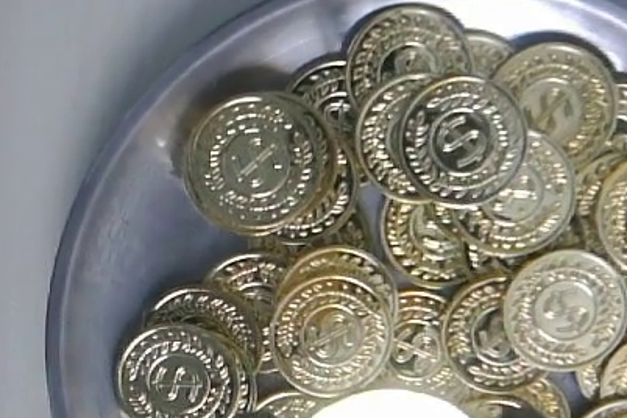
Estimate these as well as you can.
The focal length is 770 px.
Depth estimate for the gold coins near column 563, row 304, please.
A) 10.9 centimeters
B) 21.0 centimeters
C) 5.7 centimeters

B)

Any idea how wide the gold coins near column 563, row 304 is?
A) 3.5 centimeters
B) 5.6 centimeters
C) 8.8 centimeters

A)

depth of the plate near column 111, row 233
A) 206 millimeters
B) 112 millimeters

A)

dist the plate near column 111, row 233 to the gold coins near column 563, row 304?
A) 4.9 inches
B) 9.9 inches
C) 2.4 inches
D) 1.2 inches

A)

